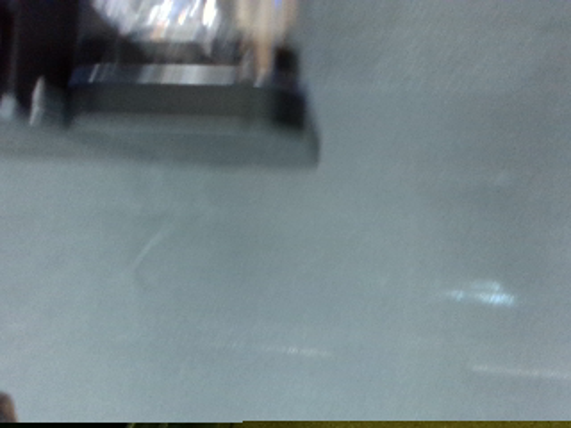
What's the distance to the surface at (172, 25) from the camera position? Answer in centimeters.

Approx. 15.5 cm.

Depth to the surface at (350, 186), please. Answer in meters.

Approx. 0.367 m.

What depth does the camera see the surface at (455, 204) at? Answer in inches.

Approx. 14.0 in.

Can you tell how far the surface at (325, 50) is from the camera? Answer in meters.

Approx. 0.374 m.

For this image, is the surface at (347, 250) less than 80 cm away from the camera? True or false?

True.

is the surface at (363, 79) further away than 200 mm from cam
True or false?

True.

